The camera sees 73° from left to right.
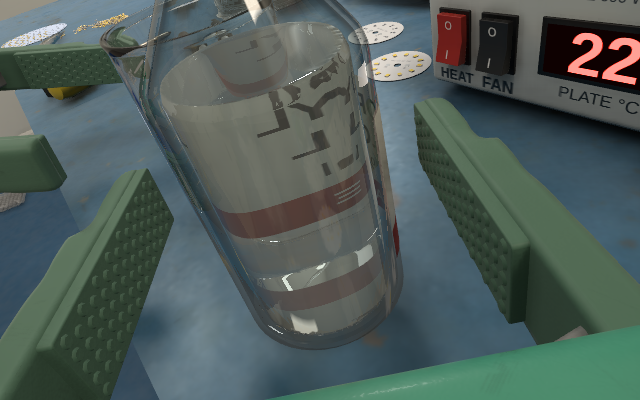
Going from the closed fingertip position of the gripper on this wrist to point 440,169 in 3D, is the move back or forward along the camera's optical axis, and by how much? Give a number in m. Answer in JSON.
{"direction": "back", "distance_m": 0.031}

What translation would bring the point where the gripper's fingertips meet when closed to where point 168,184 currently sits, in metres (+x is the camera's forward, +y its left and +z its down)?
(0.113, 0.080, 0.004)

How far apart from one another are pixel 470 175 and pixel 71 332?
0.091 metres

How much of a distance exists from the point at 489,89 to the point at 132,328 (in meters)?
0.216

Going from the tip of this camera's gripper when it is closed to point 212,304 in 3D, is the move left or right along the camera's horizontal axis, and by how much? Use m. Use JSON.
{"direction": "left", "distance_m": 0.033}

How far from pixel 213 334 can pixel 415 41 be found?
27.4 centimetres

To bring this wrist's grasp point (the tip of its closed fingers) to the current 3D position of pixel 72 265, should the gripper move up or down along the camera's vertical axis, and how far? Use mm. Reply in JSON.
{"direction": "down", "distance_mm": 29}

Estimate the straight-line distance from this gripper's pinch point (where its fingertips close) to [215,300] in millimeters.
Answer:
73

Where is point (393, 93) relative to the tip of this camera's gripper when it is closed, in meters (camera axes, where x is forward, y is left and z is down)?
(0.137, -0.060, -0.057)

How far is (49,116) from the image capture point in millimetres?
395

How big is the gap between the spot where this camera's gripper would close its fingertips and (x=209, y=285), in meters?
0.075

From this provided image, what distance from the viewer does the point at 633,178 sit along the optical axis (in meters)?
0.179

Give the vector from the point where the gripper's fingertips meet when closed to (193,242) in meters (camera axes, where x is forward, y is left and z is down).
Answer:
(0.066, 0.051, 0.034)

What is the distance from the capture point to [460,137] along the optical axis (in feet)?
0.357

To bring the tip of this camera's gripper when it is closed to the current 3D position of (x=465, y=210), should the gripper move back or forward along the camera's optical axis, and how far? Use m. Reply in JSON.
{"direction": "back", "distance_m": 0.046}

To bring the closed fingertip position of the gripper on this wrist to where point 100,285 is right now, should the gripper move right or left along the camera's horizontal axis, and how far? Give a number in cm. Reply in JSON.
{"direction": "left", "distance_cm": 4.0}

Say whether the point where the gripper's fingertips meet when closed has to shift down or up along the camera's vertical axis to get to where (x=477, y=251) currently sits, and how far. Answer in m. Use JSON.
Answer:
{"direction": "down", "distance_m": 0.025}

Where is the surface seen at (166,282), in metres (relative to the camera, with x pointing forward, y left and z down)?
(0.194, 0.069, 0.037)

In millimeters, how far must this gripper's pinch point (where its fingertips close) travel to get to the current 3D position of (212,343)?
76

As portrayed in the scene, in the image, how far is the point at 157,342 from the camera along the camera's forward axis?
16.9 centimetres
